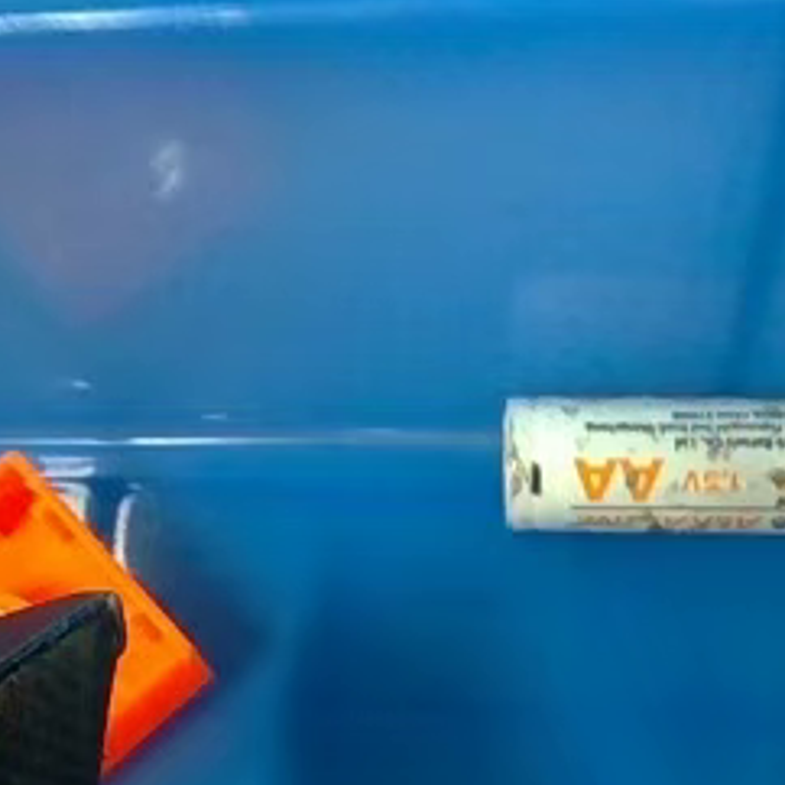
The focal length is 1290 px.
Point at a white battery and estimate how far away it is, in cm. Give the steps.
Location: (595, 465)
Edge pixels: (757, 400), (757, 533)
Apparent size = 533 - 400 = 133 px
Actual size ≈ 1.3 cm
Distance from the camera = focal length * actual size / apparent size = 1290 * 1.3 / 133 = 12.6 cm
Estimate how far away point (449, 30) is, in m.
0.093
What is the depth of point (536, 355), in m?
0.129
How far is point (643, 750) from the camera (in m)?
0.128
